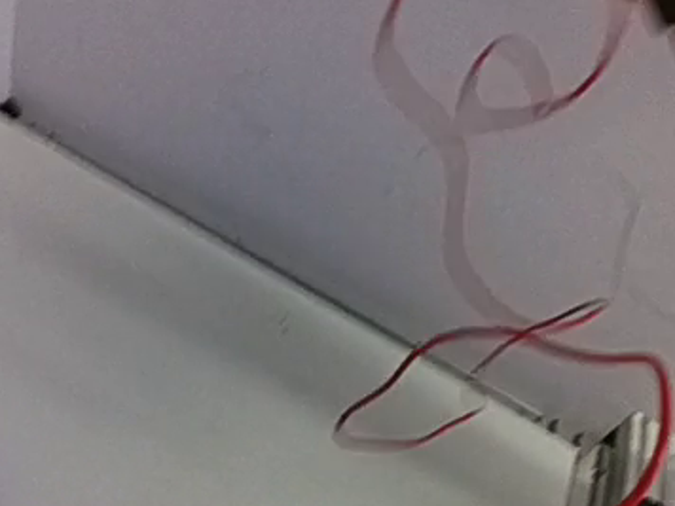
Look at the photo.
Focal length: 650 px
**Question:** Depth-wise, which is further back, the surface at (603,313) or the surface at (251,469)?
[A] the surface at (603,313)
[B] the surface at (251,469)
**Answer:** A

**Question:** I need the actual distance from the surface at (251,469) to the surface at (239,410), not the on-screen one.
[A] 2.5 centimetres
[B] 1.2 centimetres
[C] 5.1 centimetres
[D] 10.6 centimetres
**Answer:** C

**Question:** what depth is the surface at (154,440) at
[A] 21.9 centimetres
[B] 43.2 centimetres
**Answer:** B

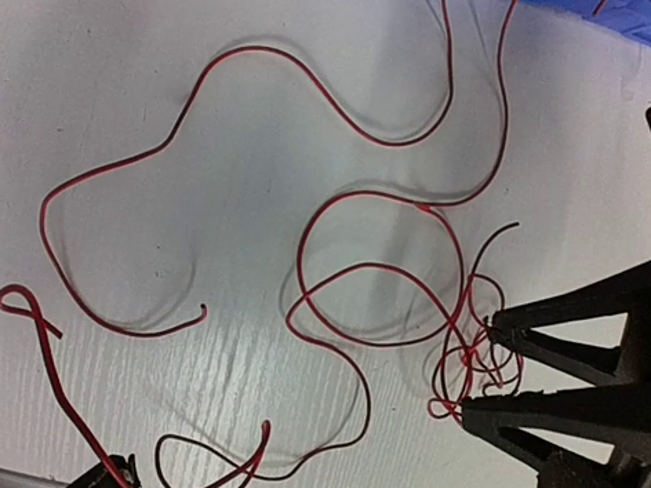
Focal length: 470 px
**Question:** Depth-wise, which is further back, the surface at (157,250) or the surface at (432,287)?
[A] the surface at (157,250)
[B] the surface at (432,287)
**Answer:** B

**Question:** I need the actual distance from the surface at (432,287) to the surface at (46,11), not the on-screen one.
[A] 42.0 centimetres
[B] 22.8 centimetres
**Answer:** B

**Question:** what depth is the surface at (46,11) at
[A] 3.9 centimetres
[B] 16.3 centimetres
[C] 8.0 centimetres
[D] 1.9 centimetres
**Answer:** B

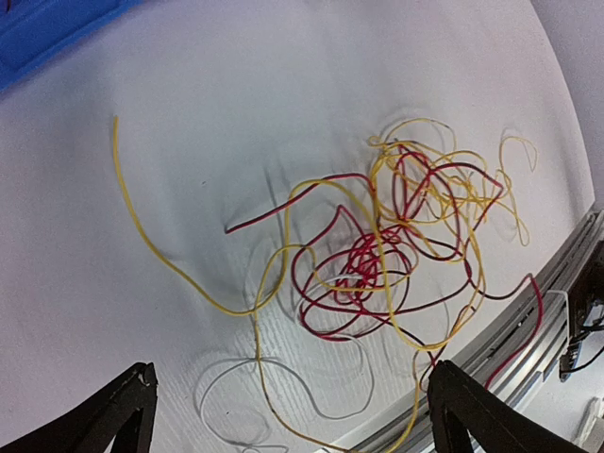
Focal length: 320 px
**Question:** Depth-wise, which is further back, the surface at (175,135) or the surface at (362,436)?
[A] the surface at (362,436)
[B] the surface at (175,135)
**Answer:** A

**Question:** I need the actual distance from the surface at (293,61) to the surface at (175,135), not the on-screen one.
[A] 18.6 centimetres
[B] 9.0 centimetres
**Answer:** B

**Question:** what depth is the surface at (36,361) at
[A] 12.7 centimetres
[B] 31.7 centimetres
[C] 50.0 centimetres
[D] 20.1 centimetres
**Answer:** A

